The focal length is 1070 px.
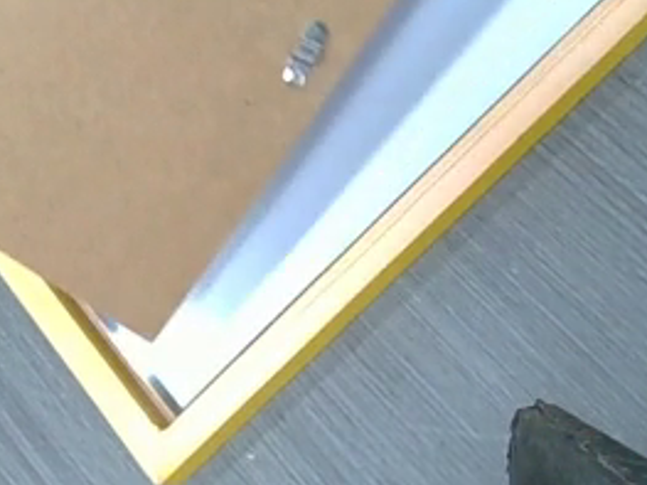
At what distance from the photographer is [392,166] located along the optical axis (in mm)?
430

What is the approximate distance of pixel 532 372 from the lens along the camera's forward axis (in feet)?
1.312

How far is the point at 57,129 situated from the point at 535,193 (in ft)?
0.586

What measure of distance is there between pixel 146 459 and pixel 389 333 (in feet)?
0.365

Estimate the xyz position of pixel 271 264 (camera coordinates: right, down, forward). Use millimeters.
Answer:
(-22, 10, 438)

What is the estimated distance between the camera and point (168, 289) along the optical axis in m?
0.388

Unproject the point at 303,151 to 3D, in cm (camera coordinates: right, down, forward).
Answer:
(-0.9, -3.7, 44.3)

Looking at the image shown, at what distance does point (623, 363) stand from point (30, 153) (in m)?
0.224

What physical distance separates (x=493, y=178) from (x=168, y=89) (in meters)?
0.130

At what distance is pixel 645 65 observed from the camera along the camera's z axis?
407 mm

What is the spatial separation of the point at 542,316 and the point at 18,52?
0.691 ft

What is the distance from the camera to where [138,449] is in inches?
16.84

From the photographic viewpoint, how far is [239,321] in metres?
0.438

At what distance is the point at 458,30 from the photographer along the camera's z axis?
0.432m

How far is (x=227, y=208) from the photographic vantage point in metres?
0.379

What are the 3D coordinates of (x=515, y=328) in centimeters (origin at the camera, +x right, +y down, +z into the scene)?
(7.1, 3.3, 40.5)

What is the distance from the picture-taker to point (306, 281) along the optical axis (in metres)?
0.432
